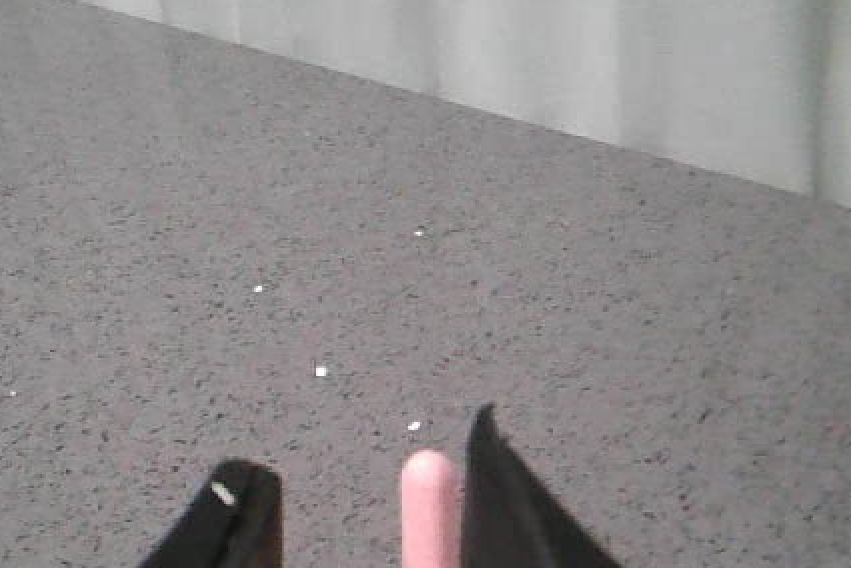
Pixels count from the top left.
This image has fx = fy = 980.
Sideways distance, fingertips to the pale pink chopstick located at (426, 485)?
Right: 0.8 centimeters
